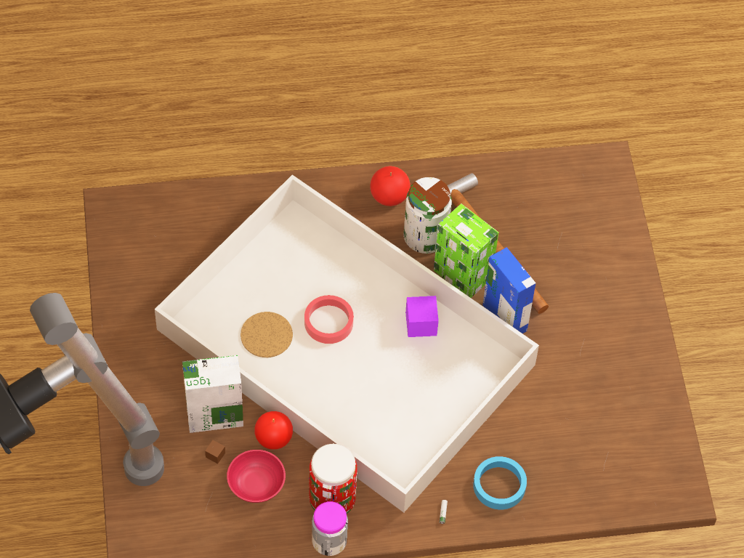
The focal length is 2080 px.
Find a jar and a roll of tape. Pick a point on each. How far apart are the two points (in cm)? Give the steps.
Jar: at (329, 528), depth ≈ 363.2 cm
Roll of tape: at (328, 302), depth ≈ 398.2 cm
Gap across the image ≈ 39.1 cm
Depth gap = 398.2 - 363.2 = 35.0 cm
Distance = √(gap across the image² + depth gap²) = √(39.1² + 35.0²) = 52.5 cm
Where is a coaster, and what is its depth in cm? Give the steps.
Position in the image: (267, 334)
Opposite edges: (240, 334), (292, 334)
Apparent span = 292 - 240 = 52 px
True span ≈ 9.8 cm
Depth = focal length · true span / apparent span = 2080 · 9.8 / 52 = 392.0 cm
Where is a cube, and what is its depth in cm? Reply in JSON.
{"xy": [215, 451], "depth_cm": 379.3}
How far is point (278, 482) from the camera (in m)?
3.777
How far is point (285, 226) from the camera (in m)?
4.085
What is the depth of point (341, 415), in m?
3.867
